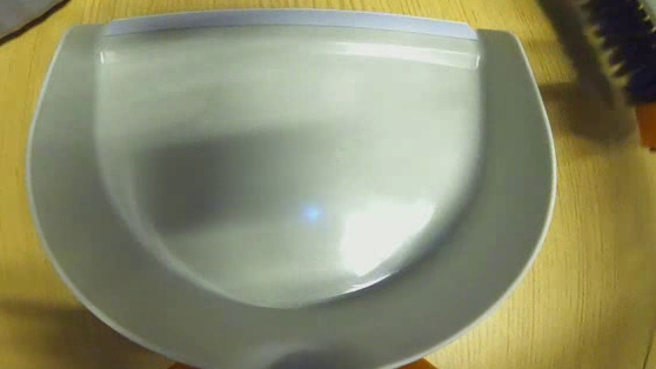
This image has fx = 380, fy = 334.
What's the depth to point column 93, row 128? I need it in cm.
~14.0 cm
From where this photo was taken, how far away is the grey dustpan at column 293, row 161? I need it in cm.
~15.5 cm
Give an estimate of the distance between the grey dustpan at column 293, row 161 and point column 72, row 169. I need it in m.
~0.093 m
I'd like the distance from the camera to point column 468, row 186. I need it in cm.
~15.7 cm
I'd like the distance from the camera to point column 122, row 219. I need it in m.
~0.140 m
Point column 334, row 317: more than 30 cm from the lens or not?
nope
